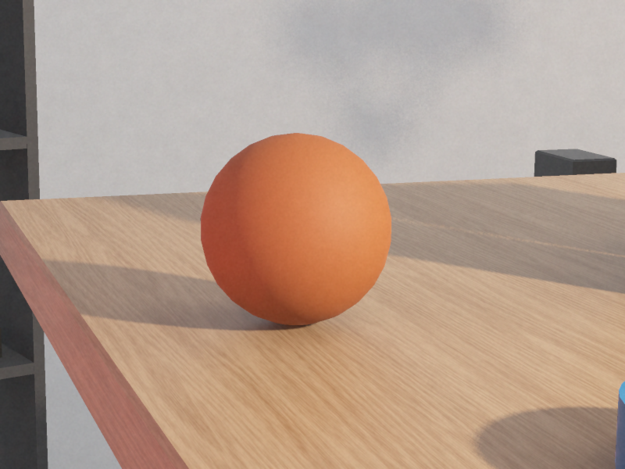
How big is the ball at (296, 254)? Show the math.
Actual size ~ 6.5 cm
Opposite edges: (296, 133), (296, 324)
Apparent size = 324 - 133 = 191 px
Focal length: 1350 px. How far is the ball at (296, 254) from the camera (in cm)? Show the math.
Distance = focal length * actual size / apparent size = 1350 * 6.5 / 191 = 45.9 cm
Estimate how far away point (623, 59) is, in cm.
384.0
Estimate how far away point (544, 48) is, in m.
3.877
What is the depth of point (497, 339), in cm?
45.7
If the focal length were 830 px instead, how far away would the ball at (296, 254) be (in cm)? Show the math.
Distance = focal length * actual size / apparent size = 830 * 6.5 / 191 = 28.2 cm
